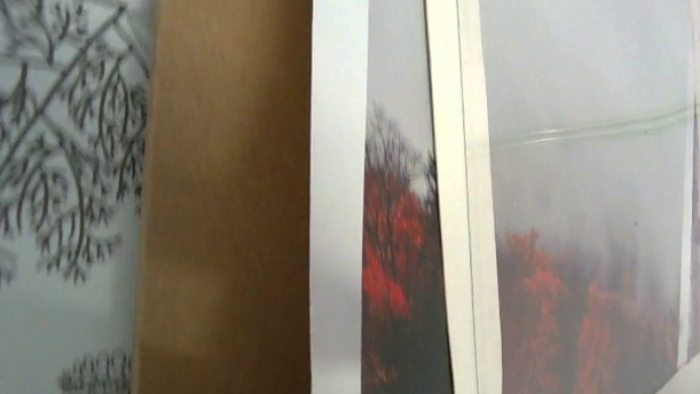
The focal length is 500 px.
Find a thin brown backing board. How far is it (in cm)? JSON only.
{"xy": [221, 384], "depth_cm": 8.8}
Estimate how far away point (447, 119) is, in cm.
13.4
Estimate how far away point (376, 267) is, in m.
0.11
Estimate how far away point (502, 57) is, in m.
0.15
